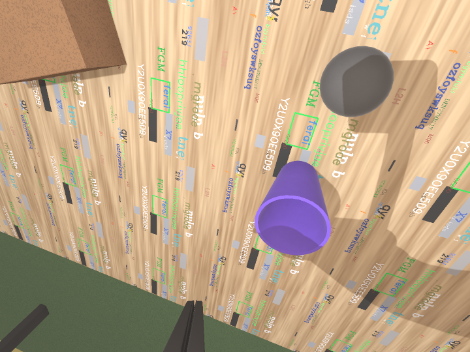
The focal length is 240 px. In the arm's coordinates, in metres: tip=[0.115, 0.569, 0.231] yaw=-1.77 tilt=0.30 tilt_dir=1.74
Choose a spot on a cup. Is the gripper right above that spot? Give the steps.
Cup: at (294, 216)
Spot straight below the gripper: (263, 158)
Error right in the picture: about 0.046 m
Error up in the picture: about -0.045 m
Picture right, in the arm's axes = (cos(yaw), sin(yaw)) = (cos(-1.77), sin(-1.77)) = (-0.198, -0.980)
Picture up, in the arm's axes = (-sin(yaw), cos(yaw)) = (0.980, -0.198)
Move = error right * picture right + error up * picture up = 0.046 * (-0.198, -0.980) + (-0.045) * (0.980, -0.198) = (-0.053, -0.036) m
Target = tip + move = (0.115, 0.569) + (-0.053, -0.036) = (0.062, 0.533) m
Distance to move = sqrt((-0.053)^2 + (-0.036)^2) = 0.064 m
Lined up (within 0.02 m)? 0.064 >= 0.02, so no
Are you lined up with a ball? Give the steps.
Ball: at (356, 81)
Spot straight below the gripper: (263, 158)
Error right in the picture: about 0.076 m
Error up in the picture: about 0.098 m
Picture right, in the arm's axes = (cos(yaw), sin(yaw)) = (cos(-1.77), sin(-1.77)) = (-0.198, -0.980)
Picture up, in the arm's axes = (-sin(yaw), cos(yaw)) = (0.980, -0.198)
Move = error right * picture right + error up * picture up = 0.076 * (-0.198, -0.980) + 0.098 * (0.980, -0.198) = (0.081, -0.094) m
Target = tip + move = (0.115, 0.569) + (0.081, -0.094) = (0.196, 0.475) m
Distance to move = sqrt(0.081^2 + (-0.094)^2) = 0.124 m
Lined up (within 0.02 m)? 0.124 >= 0.02, so no
